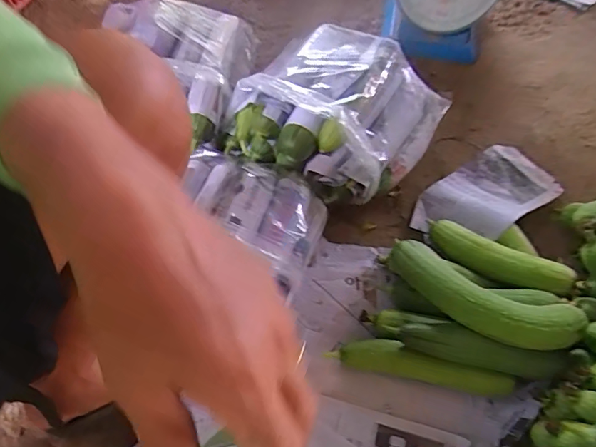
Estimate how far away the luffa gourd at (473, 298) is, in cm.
60.3
